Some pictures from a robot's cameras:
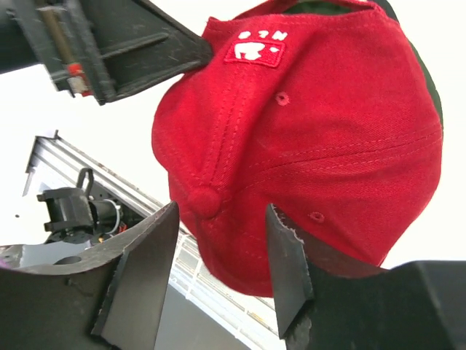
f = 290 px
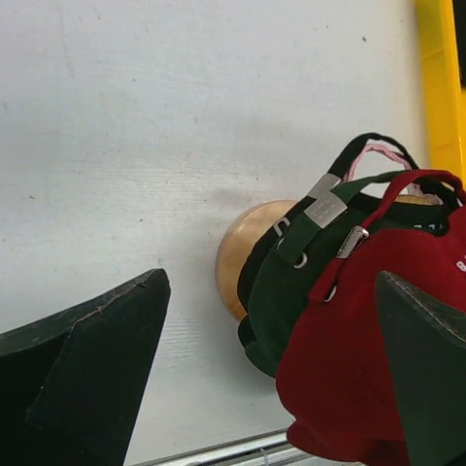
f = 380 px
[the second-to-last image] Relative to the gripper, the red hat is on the right.
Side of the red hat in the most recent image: right.
